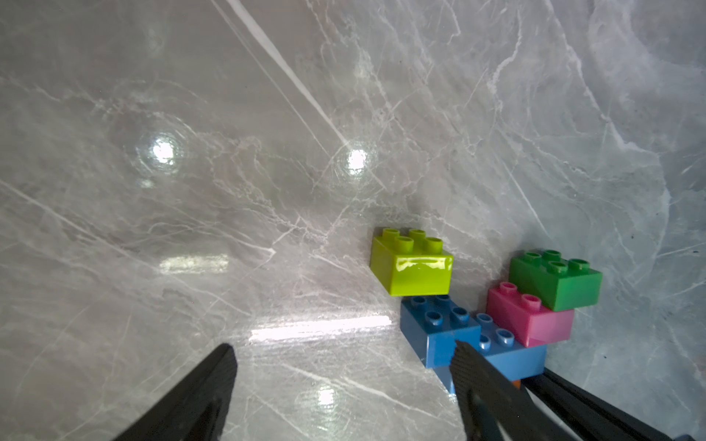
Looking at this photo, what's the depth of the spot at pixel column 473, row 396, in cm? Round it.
8 cm
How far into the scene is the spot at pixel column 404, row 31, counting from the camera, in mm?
126 mm
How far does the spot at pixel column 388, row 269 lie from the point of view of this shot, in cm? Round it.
12 cm
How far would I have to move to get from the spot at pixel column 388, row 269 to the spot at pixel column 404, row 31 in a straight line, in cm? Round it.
11 cm
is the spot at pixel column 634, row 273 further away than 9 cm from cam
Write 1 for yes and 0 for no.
1
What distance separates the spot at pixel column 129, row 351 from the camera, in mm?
128 mm
